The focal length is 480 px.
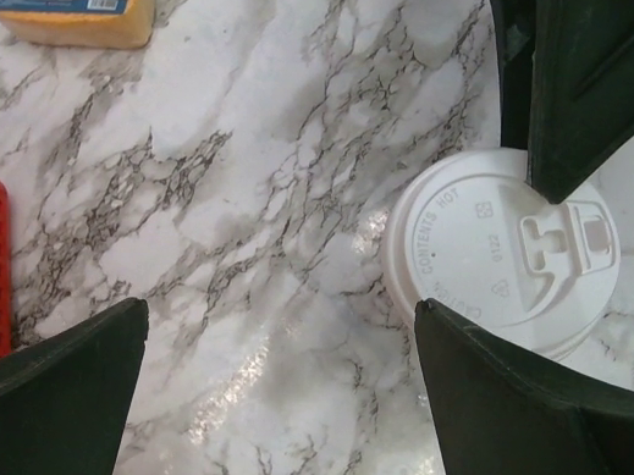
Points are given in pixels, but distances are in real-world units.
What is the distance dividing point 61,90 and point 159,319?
18.4 centimetres

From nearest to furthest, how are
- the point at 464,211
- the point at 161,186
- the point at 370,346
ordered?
the point at 464,211
the point at 370,346
the point at 161,186

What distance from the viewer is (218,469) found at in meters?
0.29

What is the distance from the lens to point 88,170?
32.9 centimetres

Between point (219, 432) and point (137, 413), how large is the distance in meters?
0.05

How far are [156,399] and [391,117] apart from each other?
240 millimetres

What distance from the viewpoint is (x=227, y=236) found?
316 millimetres

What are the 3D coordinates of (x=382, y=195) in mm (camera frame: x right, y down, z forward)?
(43, -27, 317)

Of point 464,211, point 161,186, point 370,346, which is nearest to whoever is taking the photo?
point 464,211

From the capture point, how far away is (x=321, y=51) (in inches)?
13.38

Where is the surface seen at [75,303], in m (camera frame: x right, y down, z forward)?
(-0.161, 0.044, 0.311)

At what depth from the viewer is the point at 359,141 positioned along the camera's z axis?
1.068 ft

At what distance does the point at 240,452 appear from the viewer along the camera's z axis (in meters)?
0.29

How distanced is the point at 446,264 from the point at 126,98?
0.27 meters

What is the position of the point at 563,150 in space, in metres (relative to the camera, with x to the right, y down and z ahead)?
(0.086, -0.030, 0.169)

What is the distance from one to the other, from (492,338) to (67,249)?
29.7 centimetres

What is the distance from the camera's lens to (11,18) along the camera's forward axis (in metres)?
0.32

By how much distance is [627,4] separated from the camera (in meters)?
0.15

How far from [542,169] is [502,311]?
0.175ft

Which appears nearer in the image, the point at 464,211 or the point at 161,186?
the point at 464,211

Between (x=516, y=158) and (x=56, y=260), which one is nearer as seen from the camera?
(x=516, y=158)

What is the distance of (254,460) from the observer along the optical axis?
287mm

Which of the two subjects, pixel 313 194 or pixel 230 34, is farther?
pixel 230 34
